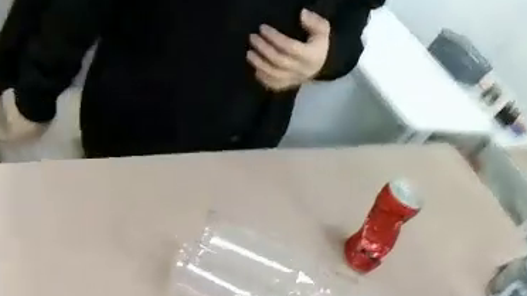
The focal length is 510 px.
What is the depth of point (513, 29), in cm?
323.0
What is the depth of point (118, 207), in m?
0.483
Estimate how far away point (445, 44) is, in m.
2.042
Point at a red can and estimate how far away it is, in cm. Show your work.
Pixel: (383, 228)
Endpoints: (352, 267), (410, 186)
Apparent size = sqrt((410 - 352)**2 + (267 - 186)**2) = 100 px
Real size ~ 12.6 cm
Depth = focal length * real size / apparent size = 510 * 12.6 / 100 = 64.3 cm
